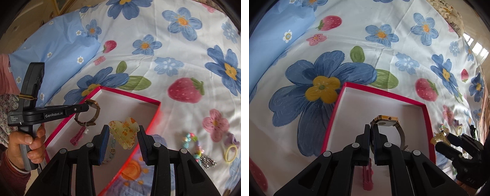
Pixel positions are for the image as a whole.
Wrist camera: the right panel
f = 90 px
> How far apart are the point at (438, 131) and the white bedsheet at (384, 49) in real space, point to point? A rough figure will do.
33 centimetres
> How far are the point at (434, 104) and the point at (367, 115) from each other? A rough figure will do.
24 centimetres
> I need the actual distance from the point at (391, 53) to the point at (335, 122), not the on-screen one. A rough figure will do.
29 centimetres
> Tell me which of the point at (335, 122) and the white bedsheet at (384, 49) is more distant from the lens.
The white bedsheet at (384, 49)
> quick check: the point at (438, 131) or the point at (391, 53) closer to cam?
The point at (438, 131)
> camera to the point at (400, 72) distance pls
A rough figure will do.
31 centimetres
